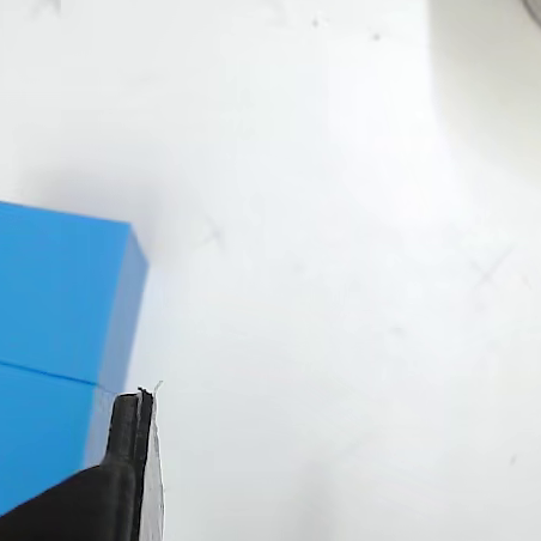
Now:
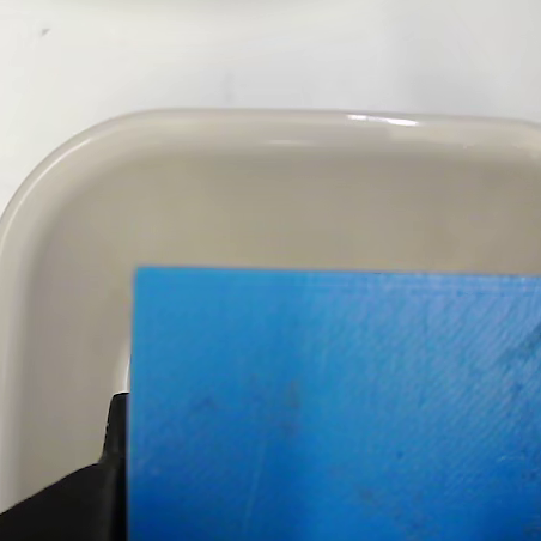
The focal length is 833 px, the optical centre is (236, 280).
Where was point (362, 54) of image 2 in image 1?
out of view
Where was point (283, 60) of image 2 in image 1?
out of view
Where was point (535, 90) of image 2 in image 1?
out of view
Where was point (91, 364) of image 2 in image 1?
out of view
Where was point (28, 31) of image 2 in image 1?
out of view
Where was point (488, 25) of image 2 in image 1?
out of view
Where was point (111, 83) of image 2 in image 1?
out of view
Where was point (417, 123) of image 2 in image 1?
out of view
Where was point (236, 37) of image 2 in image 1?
out of view
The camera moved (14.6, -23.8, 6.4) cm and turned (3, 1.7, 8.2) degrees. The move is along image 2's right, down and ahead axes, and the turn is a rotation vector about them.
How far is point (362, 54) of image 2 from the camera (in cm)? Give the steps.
In image 1: out of view, so can't triangulate
Depth ≈ 33.2 cm
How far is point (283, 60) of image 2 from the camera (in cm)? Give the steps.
In image 1: out of view, so can't triangulate
Depth ≈ 33.1 cm
